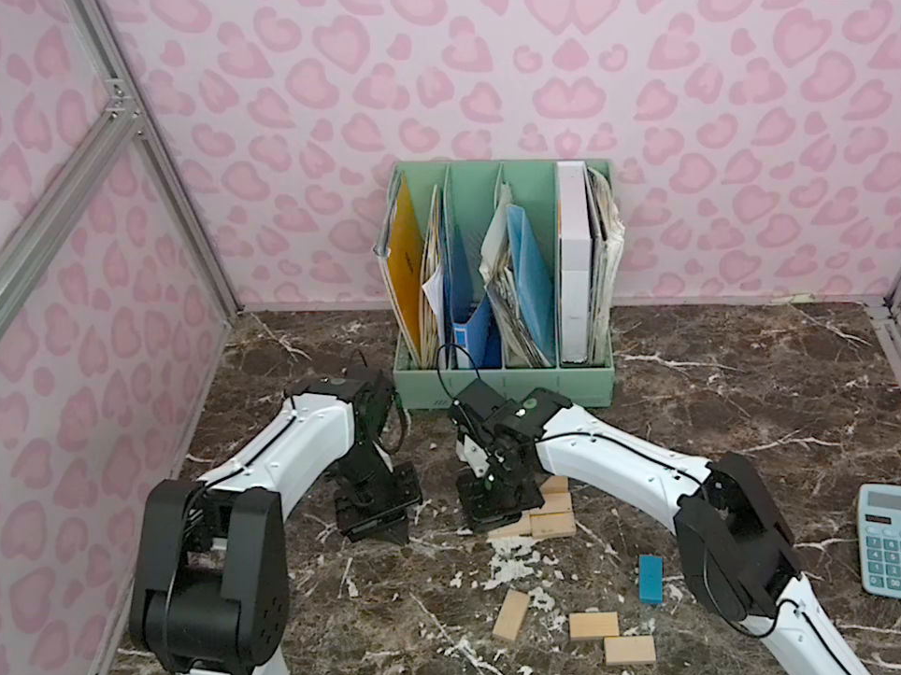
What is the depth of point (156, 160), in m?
1.01
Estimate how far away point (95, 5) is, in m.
0.85
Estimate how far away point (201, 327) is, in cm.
119.7
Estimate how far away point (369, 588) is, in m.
0.91
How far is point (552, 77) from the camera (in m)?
0.97
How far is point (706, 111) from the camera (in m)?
1.00
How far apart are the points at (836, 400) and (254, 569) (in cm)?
91.7
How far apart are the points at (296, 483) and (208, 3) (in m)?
0.67
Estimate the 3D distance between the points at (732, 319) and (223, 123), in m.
0.86
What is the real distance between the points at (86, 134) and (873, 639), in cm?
117.1
